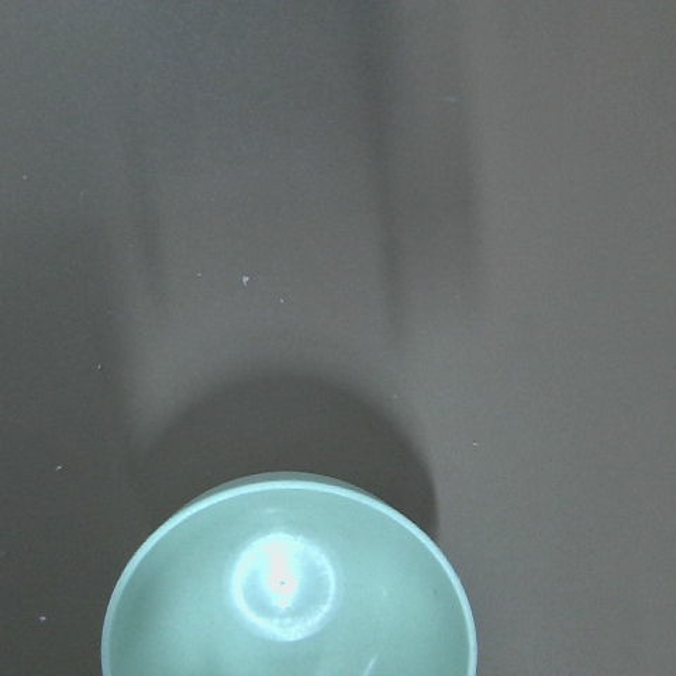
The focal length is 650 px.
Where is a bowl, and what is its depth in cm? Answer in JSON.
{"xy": [290, 573], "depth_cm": 28.1}
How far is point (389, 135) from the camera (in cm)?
26.4
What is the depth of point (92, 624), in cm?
29.3
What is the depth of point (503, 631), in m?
0.291
